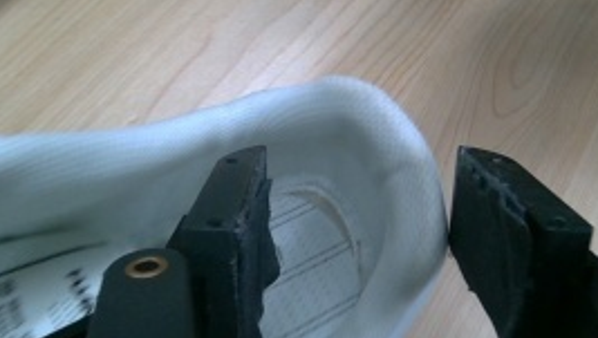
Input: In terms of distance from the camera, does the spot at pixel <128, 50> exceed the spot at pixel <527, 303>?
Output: yep
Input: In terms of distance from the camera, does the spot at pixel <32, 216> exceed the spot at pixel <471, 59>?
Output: nope
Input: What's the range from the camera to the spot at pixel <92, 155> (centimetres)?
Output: 12cm
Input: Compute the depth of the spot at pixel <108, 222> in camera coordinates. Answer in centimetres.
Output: 13cm
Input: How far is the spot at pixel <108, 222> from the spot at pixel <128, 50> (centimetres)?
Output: 10cm
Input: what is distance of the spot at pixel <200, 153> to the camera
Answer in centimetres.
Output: 13cm
